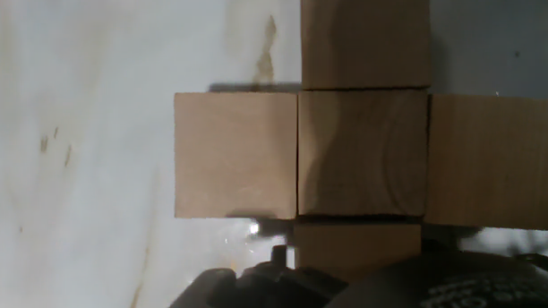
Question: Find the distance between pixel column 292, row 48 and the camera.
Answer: Roughly 248 mm.

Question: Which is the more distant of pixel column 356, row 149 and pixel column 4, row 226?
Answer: Pixel column 4, row 226.

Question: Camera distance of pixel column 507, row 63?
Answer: Roughly 243 mm.

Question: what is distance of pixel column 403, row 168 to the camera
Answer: Roughly 187 mm.

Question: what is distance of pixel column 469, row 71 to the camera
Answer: Roughly 244 mm.

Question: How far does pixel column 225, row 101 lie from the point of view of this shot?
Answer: Roughly 190 mm.

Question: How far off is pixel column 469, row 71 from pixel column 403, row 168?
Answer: Roughly 100 mm.

